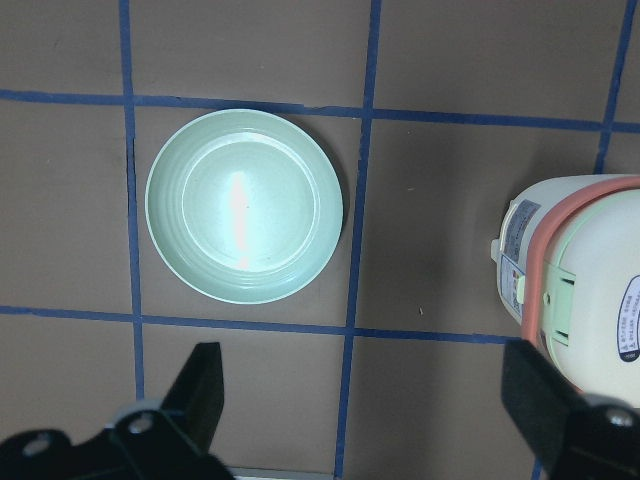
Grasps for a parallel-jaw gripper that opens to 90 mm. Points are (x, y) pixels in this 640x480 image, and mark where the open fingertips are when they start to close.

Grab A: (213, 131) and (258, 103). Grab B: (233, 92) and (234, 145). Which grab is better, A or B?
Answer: B

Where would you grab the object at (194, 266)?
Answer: [[248, 277], [248, 308]]

